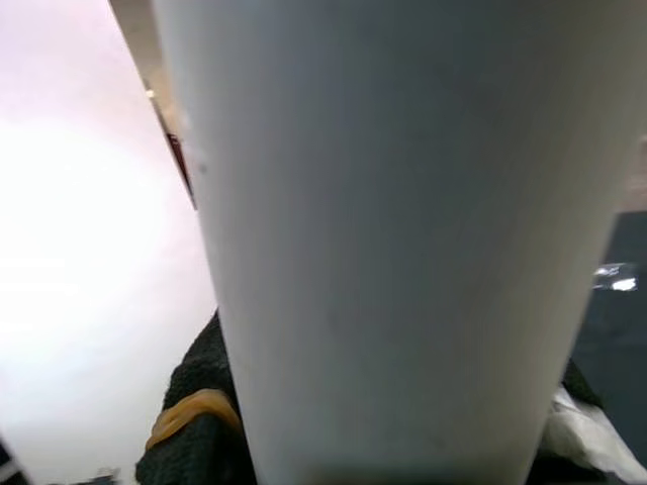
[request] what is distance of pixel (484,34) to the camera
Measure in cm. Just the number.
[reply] 3.8
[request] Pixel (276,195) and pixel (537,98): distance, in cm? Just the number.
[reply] 2.9
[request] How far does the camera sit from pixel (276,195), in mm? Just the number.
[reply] 46
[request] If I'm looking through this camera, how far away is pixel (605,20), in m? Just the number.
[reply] 0.040
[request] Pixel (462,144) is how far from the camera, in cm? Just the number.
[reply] 4.2
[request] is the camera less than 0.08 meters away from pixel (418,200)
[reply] yes
